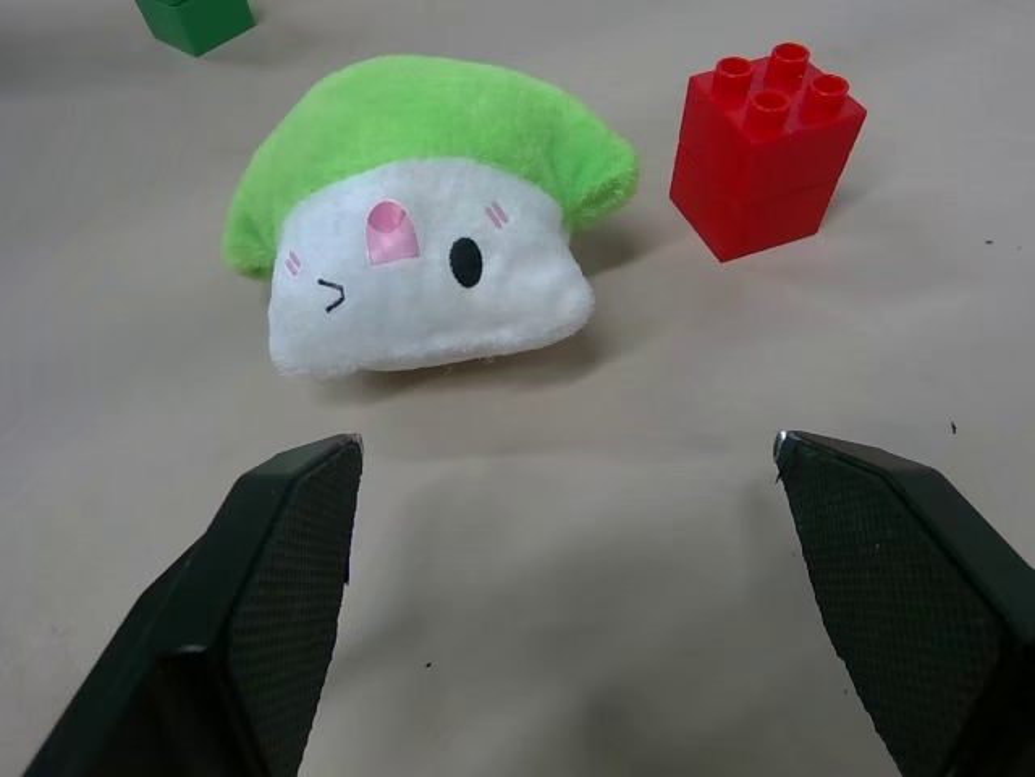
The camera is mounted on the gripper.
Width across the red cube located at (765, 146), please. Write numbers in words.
four centimetres

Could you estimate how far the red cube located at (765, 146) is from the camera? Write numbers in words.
fifteen centimetres

